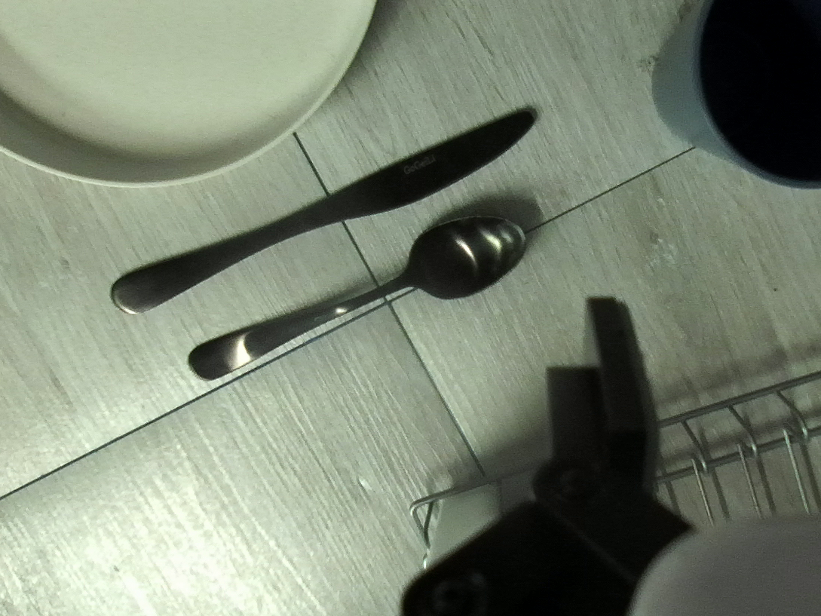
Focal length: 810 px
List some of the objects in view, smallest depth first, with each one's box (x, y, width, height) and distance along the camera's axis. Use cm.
1. metal spoon: [188, 216, 337, 164]; 41.8 cm
2. metal table knife: [111, 109, 424, 205]; 42.3 cm

